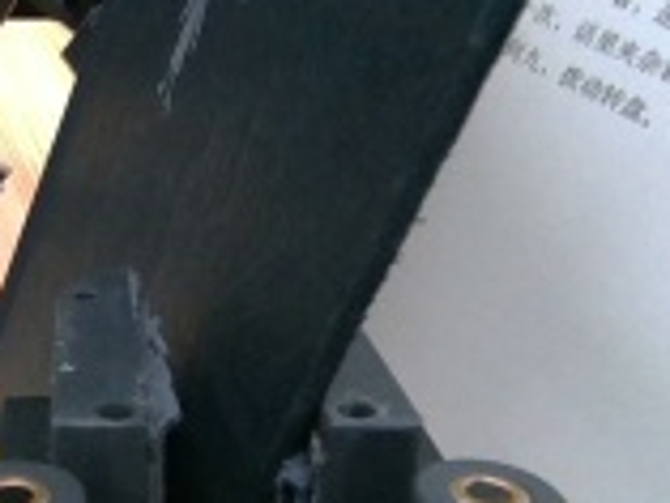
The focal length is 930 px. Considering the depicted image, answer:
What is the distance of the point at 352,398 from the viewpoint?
0.08 metres

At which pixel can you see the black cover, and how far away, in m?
(279, 44), 0.093 m

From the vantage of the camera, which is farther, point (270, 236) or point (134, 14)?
point (134, 14)

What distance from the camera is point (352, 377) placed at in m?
0.08

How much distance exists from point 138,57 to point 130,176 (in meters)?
0.03

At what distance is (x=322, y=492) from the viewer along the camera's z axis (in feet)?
0.25

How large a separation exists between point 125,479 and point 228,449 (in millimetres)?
12

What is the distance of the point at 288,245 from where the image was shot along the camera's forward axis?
3.22 inches

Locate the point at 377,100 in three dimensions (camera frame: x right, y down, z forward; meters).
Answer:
(0.003, -0.012, 0.074)

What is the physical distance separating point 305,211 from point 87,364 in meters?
0.02

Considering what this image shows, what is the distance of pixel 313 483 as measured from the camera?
77 millimetres

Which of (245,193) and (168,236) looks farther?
(168,236)

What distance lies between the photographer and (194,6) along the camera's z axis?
0.459 ft

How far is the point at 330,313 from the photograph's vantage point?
0.240 ft

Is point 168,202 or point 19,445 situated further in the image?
point 168,202

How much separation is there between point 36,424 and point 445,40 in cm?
5.1

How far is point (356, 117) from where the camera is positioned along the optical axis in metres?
0.08

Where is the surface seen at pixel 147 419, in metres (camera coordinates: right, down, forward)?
(-0.015, 0.014, 0.075)
